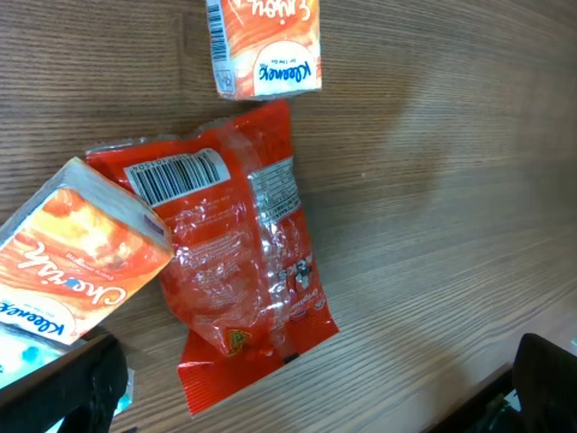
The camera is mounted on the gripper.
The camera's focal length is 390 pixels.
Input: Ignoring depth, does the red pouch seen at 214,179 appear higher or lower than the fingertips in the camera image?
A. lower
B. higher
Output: B
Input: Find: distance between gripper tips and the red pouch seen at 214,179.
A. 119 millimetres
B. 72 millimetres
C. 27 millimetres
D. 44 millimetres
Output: A
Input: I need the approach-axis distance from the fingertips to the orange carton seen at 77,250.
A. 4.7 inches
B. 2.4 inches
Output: B
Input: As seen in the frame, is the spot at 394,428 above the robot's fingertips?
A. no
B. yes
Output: A
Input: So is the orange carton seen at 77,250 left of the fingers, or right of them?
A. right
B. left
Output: B
